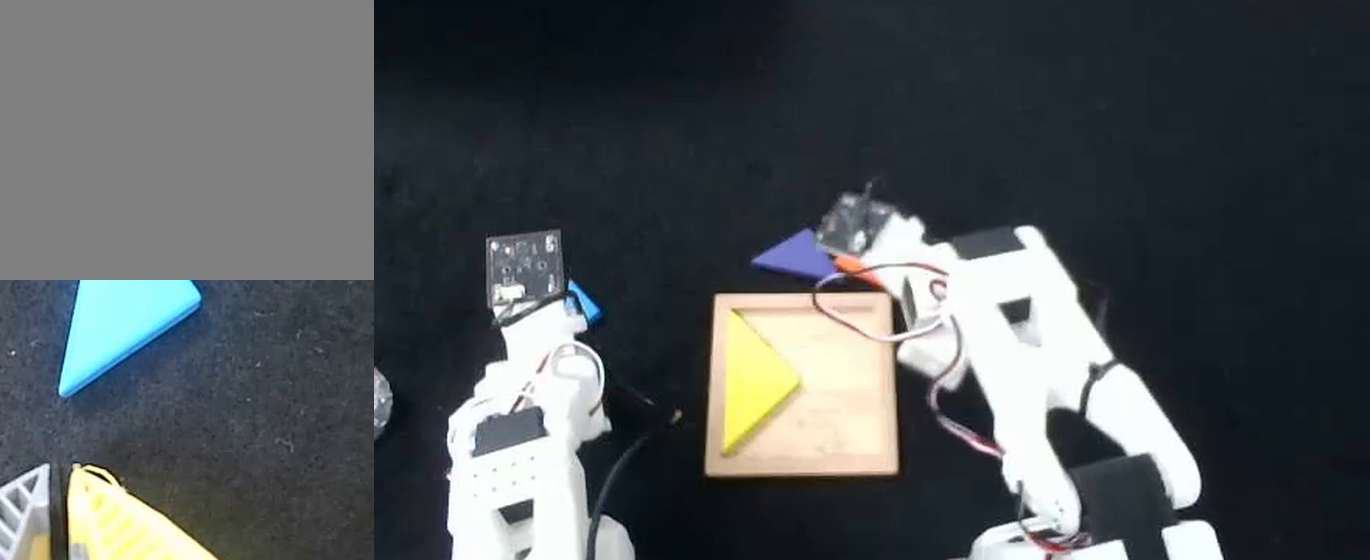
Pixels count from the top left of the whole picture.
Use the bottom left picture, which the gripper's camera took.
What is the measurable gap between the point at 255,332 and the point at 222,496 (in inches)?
1.35

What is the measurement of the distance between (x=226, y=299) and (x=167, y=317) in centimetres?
1.6

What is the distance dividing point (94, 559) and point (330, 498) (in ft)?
0.171

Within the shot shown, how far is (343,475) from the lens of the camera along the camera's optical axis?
135 mm

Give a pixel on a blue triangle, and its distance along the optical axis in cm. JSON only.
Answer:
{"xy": [124, 289], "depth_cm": 12.5}

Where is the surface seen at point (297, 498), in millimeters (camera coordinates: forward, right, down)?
(135, 22, 15)

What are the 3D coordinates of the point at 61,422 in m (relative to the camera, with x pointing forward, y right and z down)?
(0.132, -0.026, 0.001)

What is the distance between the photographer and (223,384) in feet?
0.441

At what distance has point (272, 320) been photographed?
135 millimetres

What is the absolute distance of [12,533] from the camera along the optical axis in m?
0.108

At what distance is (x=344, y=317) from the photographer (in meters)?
0.136

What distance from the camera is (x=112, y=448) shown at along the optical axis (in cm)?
13.3

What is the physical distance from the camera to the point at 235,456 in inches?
5.29

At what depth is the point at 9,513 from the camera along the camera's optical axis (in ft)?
0.372
